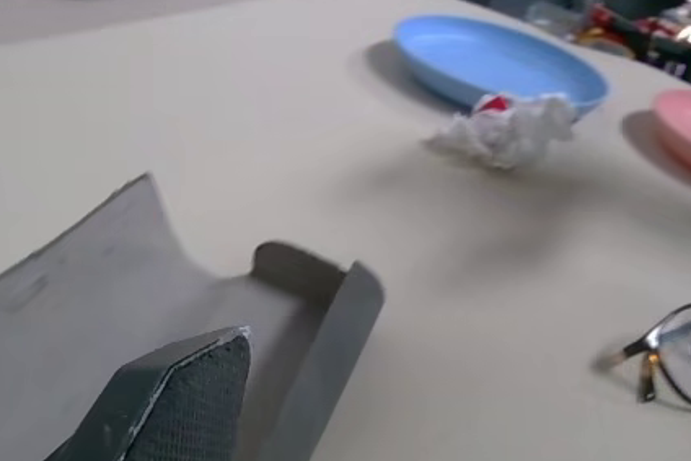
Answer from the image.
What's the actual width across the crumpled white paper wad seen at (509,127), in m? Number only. 0.047
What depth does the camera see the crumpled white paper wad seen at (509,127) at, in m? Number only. 0.417
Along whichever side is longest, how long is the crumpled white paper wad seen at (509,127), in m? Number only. 0.085
